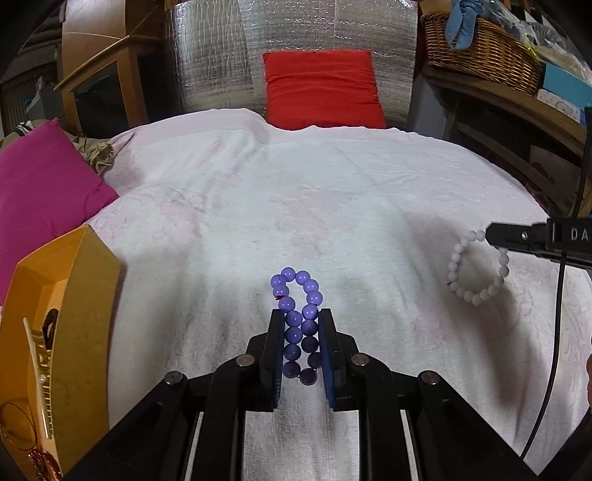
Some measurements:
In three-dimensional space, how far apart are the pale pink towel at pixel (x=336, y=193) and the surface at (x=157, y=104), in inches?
34.3 in
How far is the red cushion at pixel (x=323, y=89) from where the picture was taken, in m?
0.646 m
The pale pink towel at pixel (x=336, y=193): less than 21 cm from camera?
no
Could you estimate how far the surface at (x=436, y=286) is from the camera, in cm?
17.7 cm
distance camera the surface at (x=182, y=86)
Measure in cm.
72.9 cm
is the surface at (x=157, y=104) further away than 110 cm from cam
no
